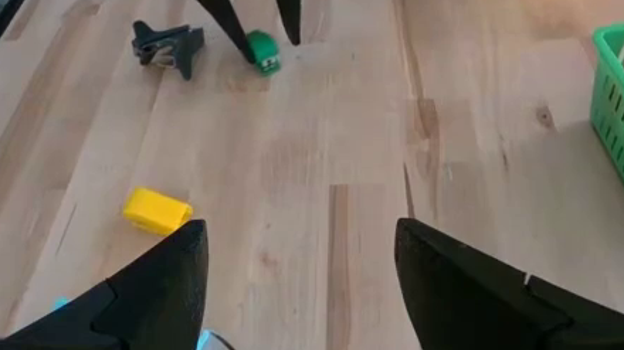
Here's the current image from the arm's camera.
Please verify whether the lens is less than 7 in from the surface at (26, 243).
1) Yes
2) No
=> 2
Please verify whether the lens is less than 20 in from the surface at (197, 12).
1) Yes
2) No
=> 1
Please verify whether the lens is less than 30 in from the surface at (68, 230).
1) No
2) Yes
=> 2
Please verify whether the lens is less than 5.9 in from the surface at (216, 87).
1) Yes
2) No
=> 2
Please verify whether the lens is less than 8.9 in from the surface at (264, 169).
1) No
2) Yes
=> 1
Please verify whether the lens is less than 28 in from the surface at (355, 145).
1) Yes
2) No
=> 1
